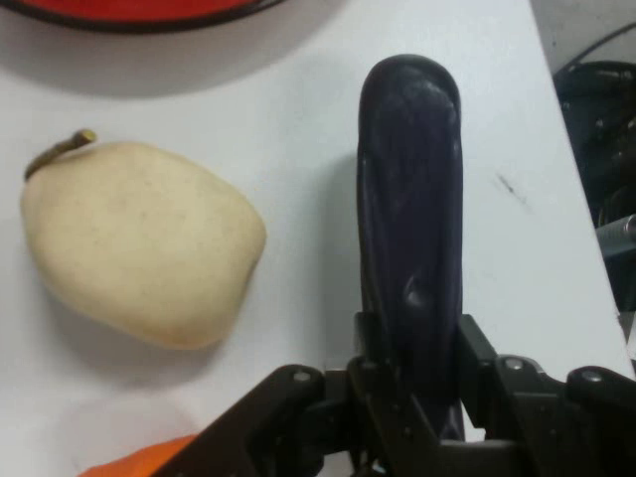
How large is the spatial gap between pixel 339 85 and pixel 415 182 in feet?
0.35

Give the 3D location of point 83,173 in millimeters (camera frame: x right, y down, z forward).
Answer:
(-78, -21, 201)

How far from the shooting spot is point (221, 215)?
8.00 inches

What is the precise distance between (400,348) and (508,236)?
11.0cm

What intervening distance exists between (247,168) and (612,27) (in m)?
0.74

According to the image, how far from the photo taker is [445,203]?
0.17 metres

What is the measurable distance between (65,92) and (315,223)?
12.1 centimetres

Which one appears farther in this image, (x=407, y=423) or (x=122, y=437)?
(x=122, y=437)

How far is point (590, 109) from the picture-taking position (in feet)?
2.24

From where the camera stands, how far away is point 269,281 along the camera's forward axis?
0.25 m

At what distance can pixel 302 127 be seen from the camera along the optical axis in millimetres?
263

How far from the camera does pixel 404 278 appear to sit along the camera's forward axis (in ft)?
0.57

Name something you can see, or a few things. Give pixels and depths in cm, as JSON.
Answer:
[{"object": "eggplant", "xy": [409, 238], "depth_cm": 17.4}, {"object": "pear", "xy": [139, 258], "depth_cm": 19.2}]

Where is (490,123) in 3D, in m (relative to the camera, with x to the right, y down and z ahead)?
(0.076, -0.051, 0.268)

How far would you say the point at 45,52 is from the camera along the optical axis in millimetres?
263

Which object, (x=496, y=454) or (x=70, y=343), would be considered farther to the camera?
(x=70, y=343)

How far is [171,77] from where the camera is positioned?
26.4 centimetres
